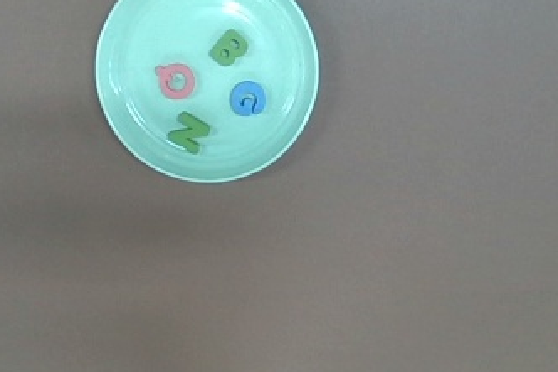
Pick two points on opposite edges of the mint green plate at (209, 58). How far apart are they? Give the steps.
Physical size ≈ 19.7 cm
Edge pixels: (96, 70), (318, 70)
Size in pixels = 318 - 96 = 222 px
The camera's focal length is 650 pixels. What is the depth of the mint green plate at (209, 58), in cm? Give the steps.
Depth = focal length * physical size / size in pixels = 650 * 19.7 / 222 = 57.7 cm
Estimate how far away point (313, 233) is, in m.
0.63
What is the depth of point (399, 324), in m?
0.65
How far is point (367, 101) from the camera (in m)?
0.60
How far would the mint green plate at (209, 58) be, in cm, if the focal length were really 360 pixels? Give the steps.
Depth = focal length * physical size / size in pixels = 360 * 19.7 / 222 = 31.9 cm
